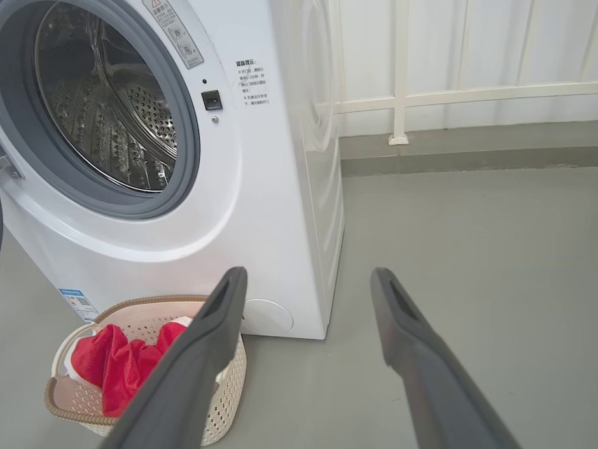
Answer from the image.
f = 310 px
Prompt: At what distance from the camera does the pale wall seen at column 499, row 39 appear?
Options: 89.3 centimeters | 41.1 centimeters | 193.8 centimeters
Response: 89.3 centimeters

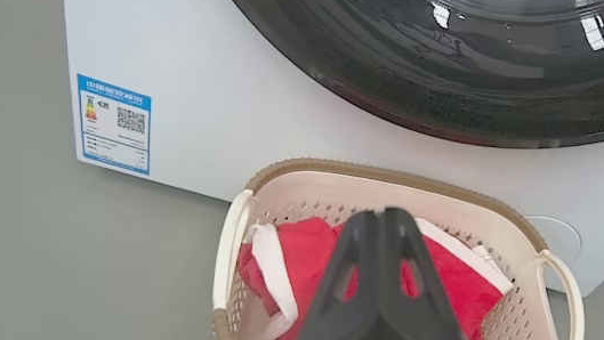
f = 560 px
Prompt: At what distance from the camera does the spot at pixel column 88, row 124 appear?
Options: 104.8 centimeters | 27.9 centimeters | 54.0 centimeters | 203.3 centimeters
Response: 54.0 centimeters

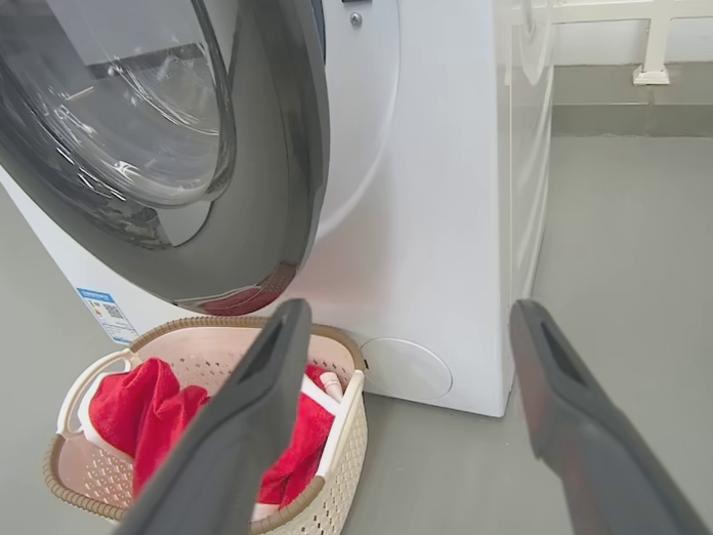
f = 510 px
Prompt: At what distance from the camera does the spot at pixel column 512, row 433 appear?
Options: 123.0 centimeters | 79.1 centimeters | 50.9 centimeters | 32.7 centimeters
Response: 50.9 centimeters

